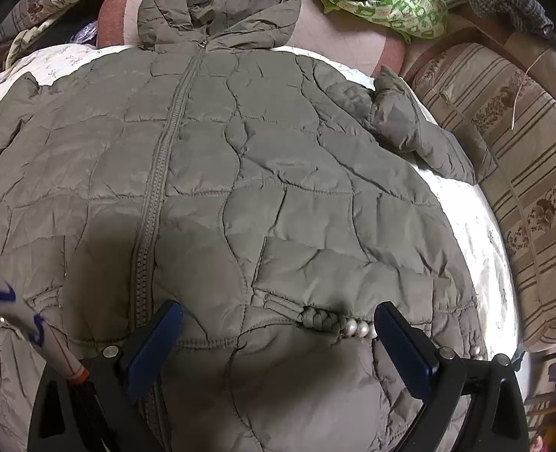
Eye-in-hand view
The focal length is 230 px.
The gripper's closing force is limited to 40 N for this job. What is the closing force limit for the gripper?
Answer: 40 N
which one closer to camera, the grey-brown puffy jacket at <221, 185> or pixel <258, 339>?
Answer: Pixel <258, 339>
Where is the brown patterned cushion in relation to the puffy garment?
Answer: The brown patterned cushion is next to the garment, to the right of it.
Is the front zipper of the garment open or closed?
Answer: Zipped closed
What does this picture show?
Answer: A grey-brown puffy jacket is laid out on a white surface with patterned cushions around it and dark gripper fingers at the bottom edge.
